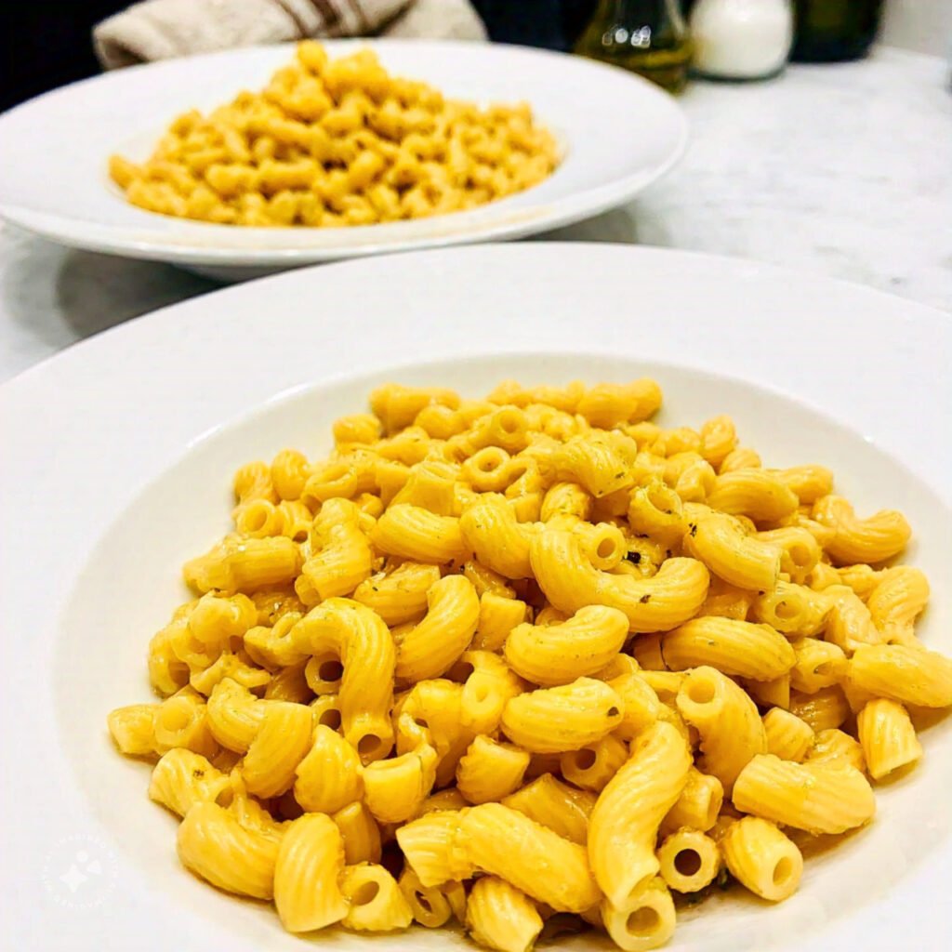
Estimate the actual length of the cavatappi pasta piece @ [636, 811]. In centimeters, please.
3.7 cm
Estimate the actual length of the pile of pasta @ [338, 151]. In centimeters, please.
16.7 cm
the cavatappi pasta piece @ [636, 811] how wide
In centimeters, please.
1.3 cm
